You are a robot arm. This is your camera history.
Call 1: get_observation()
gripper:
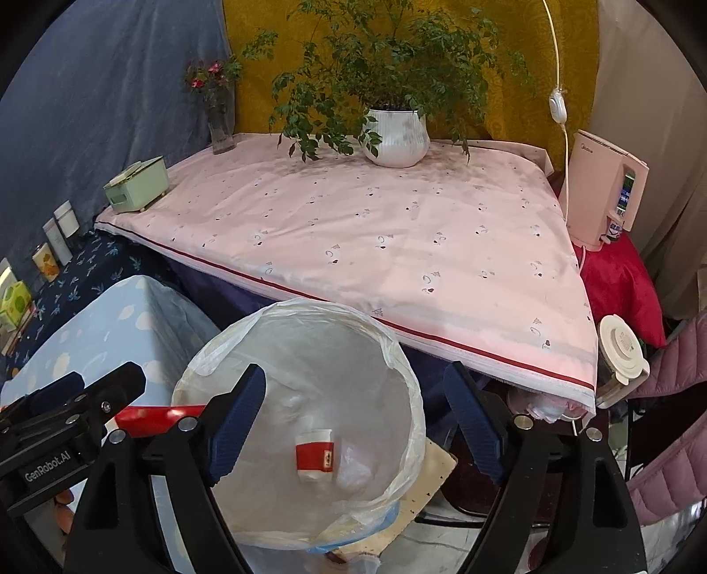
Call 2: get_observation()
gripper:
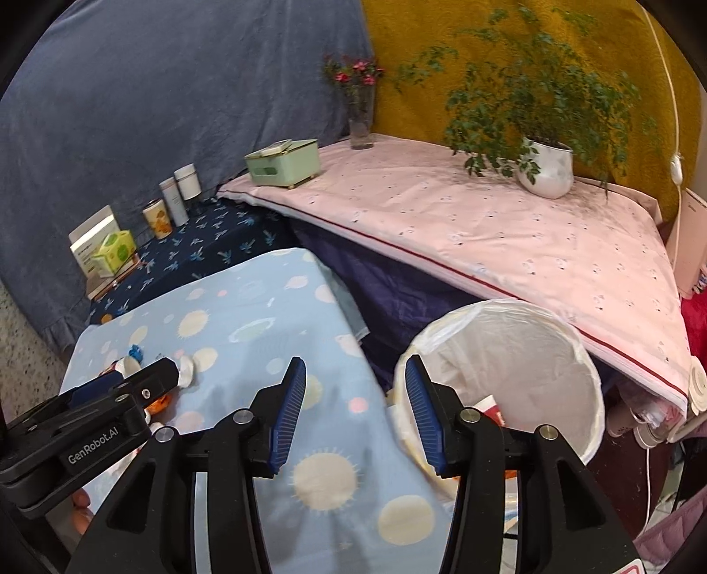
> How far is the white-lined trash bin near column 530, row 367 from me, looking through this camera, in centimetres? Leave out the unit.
33.0
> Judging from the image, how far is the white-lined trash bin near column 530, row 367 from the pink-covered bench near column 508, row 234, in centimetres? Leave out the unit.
22.7
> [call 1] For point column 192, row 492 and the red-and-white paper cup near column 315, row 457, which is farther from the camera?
red-and-white paper cup near column 315, row 457
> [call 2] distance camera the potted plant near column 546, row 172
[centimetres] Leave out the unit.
47.0
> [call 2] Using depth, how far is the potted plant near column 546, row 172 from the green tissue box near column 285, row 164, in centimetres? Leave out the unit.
64.6
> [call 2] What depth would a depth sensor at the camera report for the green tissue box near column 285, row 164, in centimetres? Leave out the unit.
63.7
